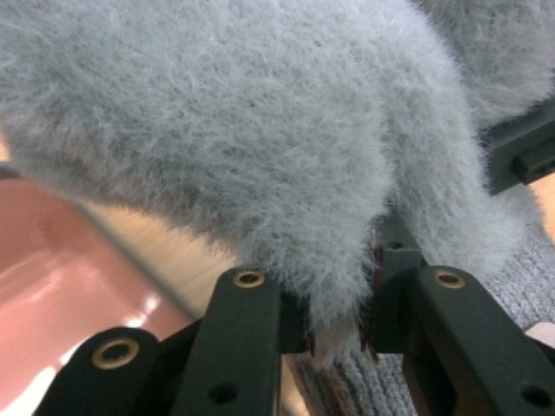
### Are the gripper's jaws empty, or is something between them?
Part of a fluffy grey item is between the jaws.

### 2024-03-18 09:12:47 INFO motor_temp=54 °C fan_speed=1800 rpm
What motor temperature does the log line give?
The log line gives a motor temperature of 54 °C.

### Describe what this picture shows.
A close-up of a fluffy grey item at the black jaws of a gripper, with a shiny pink container at the left and some grey knitted fabric at the lower right.

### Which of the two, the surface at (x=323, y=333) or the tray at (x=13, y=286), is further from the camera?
tray at (x=13, y=286)

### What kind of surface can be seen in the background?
A light wood-coloured surface

